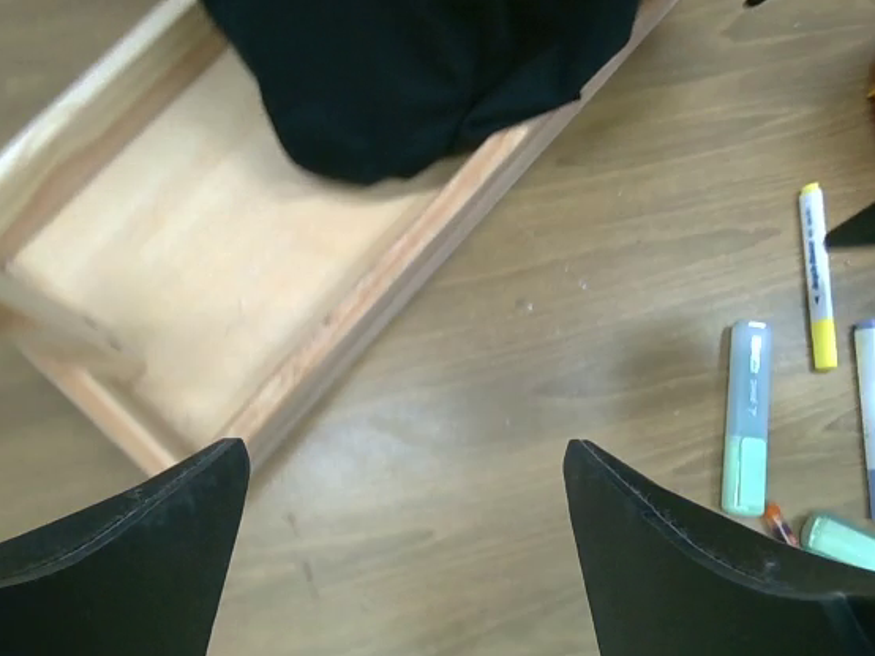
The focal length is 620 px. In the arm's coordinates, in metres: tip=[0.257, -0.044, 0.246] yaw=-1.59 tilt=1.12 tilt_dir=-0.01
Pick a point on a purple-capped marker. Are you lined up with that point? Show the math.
Purple-capped marker: pixel (866, 331)
Going straight down, the gripper lands at: (428, 499)
Gap right in the image ≈ 0.271 m
Gap up in the image ≈ 0.099 m
Image right, in the arm's axes = (cos(yaw), sin(yaw)) = (cos(-1.59), sin(-1.59)) = (-0.019, -1.000)
Image up, in the arm's axes = (-sin(yaw), cos(yaw)) = (1.000, -0.019)
Move = gap right × image right + gap up × image up = 0.271 × (-0.019, -1.000) + 0.099 × (1.000, -0.019) = (0.094, -0.273) m
Goal = tip + move = (0.257, -0.044) + (0.094, -0.273) = (0.351, -0.317) m
Distance to move = √(0.094² + (-0.273)²) = 0.289 m
Lined up (within 0.02 m)? 0.289 ≥ 0.02, so no
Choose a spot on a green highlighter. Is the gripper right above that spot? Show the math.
Green highlighter: pixel (744, 476)
Going straight down, the gripper lands at: (428, 499)
Gap right in the image ≈ 0.183 m
Gap up in the image ≈ 0.011 m
Image right, in the arm's axes = (cos(yaw), sin(yaw)) = (cos(-1.59), sin(-1.59)) = (-0.019, -1.000)
Image up, in the arm's axes = (-sin(yaw), cos(yaw)) = (1.000, -0.019)
Move = gap right × image right + gap up × image up = 0.183 × (-0.019, -1.000) + 0.011 × (1.000, -0.019) = (0.008, -0.183) m
Goal = tip + move = (0.257, -0.044) + (0.008, -0.183) = (0.265, -0.227) m
Distance to move = √(0.008² + (-0.183)²) = 0.183 m
Lined up (within 0.02 m)? 0.183 ≥ 0.02, so no
